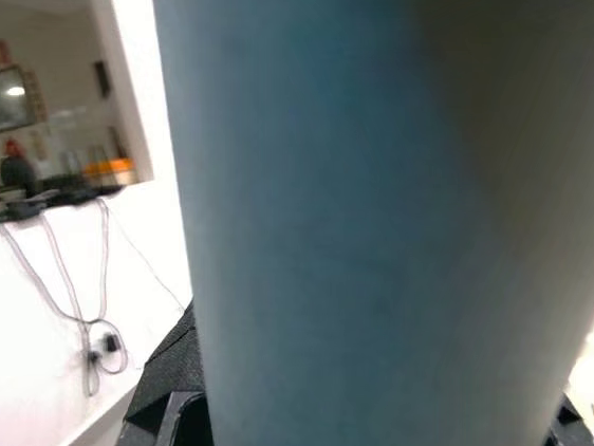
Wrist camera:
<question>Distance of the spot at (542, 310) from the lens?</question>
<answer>5.6 centimetres.</answer>
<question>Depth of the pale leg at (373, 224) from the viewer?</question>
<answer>5.2 centimetres.</answer>
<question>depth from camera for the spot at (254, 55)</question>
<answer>5.2 centimetres.</answer>
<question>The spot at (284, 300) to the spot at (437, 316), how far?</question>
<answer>1.9 centimetres.</answer>
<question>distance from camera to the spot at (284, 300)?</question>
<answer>5.6 centimetres.</answer>
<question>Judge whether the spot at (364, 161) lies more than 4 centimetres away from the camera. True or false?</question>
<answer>True.</answer>
